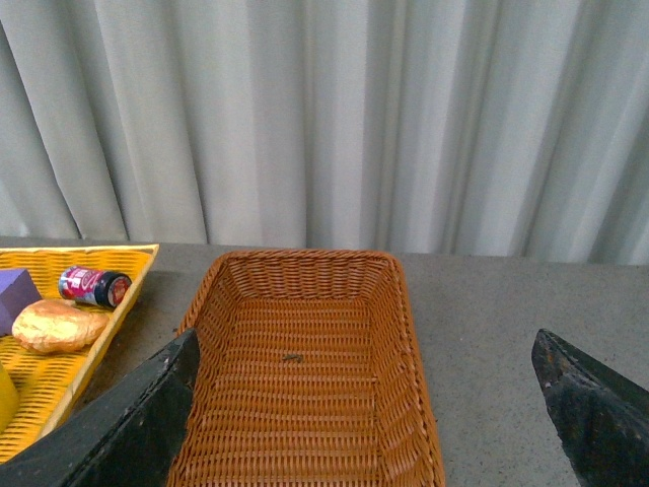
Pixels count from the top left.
### How far apart are the basket at pixel (416,407) and the surface at (366,41) in real space, point to point? Answer 'null' if you can't see it.
Approx. 0.437 m

### Need depth of the surface at (586,21) from the camera.
Approx. 0.514 m

